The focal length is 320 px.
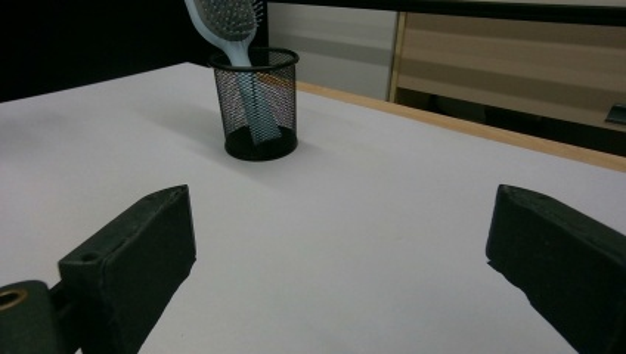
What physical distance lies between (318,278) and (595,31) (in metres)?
1.333

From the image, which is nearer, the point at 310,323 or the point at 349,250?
the point at 310,323

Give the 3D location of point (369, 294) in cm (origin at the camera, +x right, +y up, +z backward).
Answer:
(3.6, -7.4, -20.0)

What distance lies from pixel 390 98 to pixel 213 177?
4.502ft

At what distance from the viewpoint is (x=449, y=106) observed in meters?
1.879

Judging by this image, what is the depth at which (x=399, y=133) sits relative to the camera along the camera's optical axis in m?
0.400

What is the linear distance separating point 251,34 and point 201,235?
21.1cm

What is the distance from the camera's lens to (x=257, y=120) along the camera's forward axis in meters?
0.316

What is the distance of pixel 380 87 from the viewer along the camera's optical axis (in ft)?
5.020

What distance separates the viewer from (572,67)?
110.6cm

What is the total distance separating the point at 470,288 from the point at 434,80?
54.64 inches

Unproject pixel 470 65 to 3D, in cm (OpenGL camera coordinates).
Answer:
(64.4, 45.2, -130.3)

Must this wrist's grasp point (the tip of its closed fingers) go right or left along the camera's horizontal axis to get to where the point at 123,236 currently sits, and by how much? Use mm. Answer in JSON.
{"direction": "left", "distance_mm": 46}

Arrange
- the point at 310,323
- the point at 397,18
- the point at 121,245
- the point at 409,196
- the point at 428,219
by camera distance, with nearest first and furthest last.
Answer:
the point at 121,245 → the point at 310,323 → the point at 428,219 → the point at 409,196 → the point at 397,18

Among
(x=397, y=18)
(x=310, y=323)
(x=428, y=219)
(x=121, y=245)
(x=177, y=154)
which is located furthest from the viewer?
(x=397, y=18)

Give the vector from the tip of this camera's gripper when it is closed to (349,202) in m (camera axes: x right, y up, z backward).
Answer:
(0.023, -0.017, -0.167)

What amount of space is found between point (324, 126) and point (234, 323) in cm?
28.3

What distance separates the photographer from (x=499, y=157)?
1.143 ft

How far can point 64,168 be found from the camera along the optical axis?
0.323 meters

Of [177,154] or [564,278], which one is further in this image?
[177,154]

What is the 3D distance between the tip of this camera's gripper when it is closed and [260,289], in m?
0.119

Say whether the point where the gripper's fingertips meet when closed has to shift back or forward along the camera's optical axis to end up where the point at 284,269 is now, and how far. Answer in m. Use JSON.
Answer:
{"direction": "forward", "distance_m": 0.105}

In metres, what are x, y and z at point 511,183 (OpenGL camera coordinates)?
(0.189, -0.007, -0.303)

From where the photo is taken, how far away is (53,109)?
457 millimetres

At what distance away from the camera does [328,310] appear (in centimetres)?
19.1

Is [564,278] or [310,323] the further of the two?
[310,323]

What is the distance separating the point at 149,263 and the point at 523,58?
1453 mm
